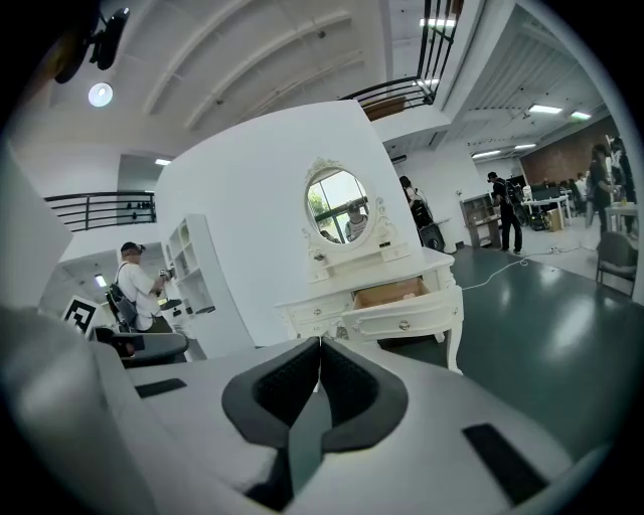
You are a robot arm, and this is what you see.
Question: Find out if the spot at [290, 293] is farther than 650 mm from the camera
Answer: Yep.

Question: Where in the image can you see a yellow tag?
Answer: Not in view.

Question: Judging by depth only, is the spot at [228, 251] nearer to the viewer than the spot at [332, 204]?
Answer: Nope.

Question: From the camera's point of view, which is nearer: the spot at [300, 176] or the drawer at [405, 304]?
Answer: drawer at [405, 304]

